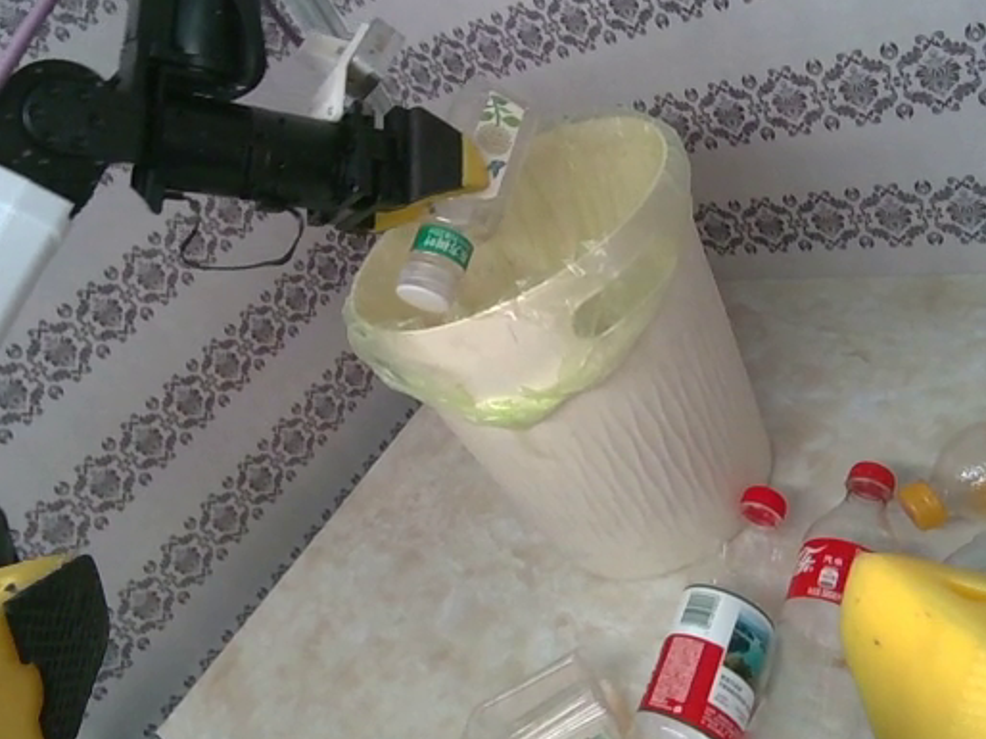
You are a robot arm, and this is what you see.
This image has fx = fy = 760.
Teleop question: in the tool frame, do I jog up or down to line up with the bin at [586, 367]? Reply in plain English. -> Move the gripper down.
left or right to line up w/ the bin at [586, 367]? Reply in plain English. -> That's right.
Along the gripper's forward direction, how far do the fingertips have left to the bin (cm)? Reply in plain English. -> I'd say 34.0 cm.
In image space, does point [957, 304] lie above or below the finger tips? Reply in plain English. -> In the 2D image, point [957, 304] is above the finger tips.
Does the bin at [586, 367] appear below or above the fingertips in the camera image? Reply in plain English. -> In the camera image, the bin at [586, 367] is above the fingertips.
